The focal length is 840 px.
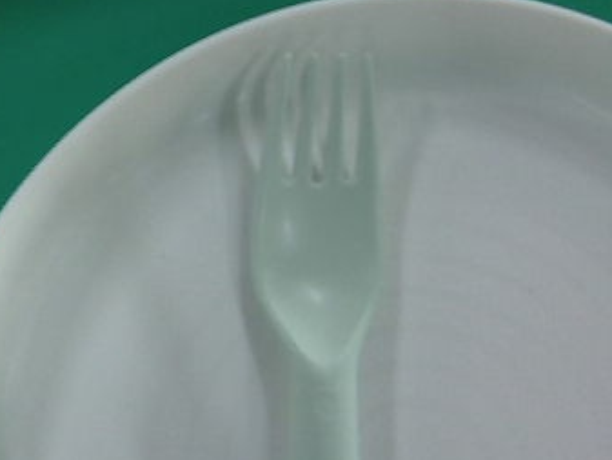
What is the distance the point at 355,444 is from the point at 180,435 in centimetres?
3.3

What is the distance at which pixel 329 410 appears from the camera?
16.4 centimetres

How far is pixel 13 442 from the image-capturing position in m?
0.152

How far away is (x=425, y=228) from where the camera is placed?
16.7 cm

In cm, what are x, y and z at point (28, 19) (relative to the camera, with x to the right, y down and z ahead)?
(-5.6, -4.2, 16.3)

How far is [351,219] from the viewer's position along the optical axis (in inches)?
6.45

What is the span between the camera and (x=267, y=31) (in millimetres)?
149

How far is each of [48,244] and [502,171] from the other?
8.7 cm

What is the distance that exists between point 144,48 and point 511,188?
77mm

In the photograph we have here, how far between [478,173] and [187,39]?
6.3 centimetres

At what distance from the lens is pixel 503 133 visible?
0.167 m

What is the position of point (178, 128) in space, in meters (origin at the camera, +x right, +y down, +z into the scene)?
(-0.023, -0.019, 0.154)

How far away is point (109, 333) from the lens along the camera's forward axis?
0.157 meters

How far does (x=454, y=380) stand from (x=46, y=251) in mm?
81

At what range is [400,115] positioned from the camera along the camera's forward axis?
16.3 centimetres

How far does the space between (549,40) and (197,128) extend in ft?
0.217

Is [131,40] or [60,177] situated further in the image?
[131,40]

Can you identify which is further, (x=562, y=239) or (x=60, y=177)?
(x=562, y=239)

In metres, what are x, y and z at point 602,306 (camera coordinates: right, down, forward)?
(0.057, 0.014, 0.172)

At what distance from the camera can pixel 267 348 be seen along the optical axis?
16.2cm
